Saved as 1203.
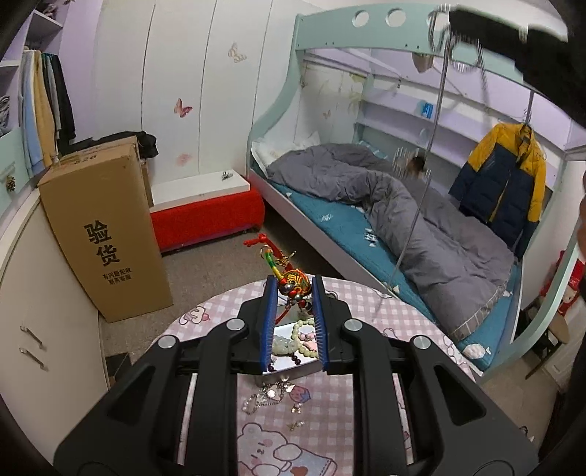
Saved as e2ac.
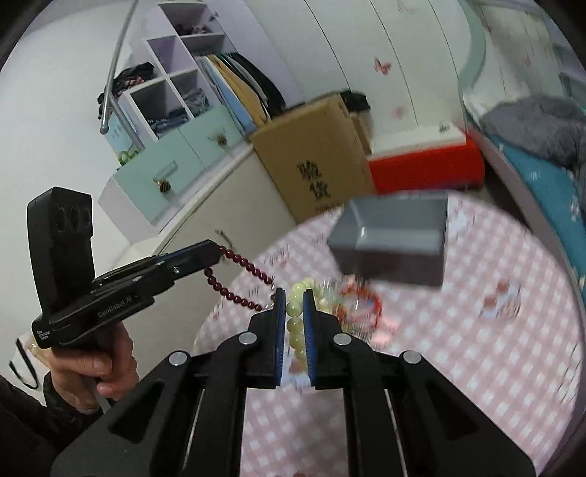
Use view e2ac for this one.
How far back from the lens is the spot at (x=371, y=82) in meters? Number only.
1.174
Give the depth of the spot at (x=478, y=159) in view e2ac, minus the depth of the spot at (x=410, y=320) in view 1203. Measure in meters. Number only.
0.581
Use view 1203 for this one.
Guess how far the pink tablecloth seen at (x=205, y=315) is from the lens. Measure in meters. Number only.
0.329
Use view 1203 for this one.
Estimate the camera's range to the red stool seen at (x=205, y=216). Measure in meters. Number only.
1.304
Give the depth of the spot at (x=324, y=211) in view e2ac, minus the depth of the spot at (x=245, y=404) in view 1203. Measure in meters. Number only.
0.981
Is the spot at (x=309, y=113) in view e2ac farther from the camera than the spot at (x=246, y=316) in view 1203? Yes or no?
yes
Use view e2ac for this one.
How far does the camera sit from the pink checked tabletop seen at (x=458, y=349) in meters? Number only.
0.162
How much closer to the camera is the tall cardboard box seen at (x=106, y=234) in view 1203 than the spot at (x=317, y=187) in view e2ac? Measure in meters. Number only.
0.449
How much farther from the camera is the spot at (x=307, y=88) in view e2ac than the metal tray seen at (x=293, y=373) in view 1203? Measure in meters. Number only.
1.093
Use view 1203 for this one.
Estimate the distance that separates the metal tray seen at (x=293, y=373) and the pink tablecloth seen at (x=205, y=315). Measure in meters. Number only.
0.172
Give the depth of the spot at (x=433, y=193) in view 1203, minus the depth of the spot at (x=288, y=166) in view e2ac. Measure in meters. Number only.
0.163
